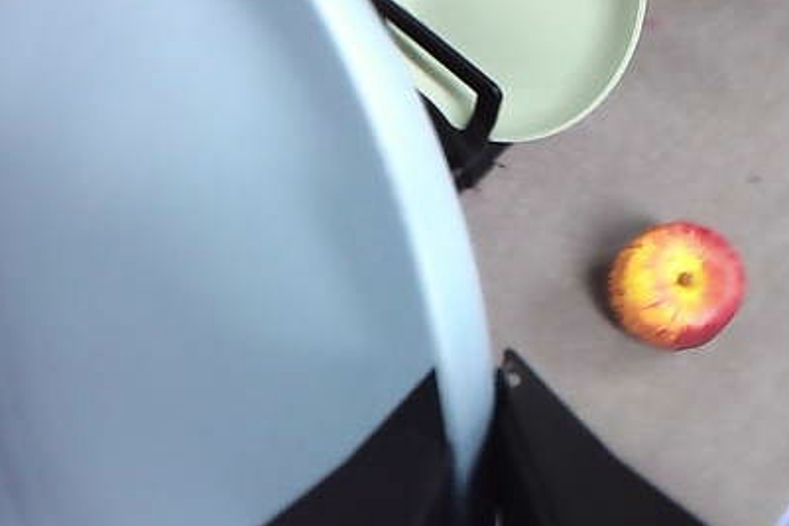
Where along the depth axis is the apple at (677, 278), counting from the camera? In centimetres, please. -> It's roughly 48 cm from the lens.
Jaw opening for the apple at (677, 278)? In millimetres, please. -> It's about 69 mm across.
